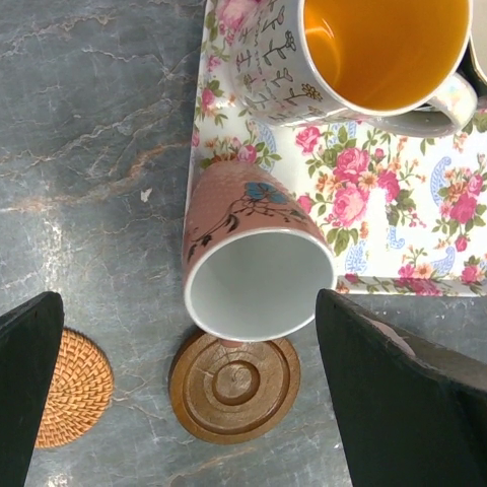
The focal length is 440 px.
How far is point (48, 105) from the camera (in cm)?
28.8
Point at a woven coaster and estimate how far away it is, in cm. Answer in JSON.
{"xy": [82, 380], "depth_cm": 33.0}
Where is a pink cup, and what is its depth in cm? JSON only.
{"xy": [259, 271], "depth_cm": 25.9}
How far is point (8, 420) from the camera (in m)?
0.104
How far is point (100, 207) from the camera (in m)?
0.310
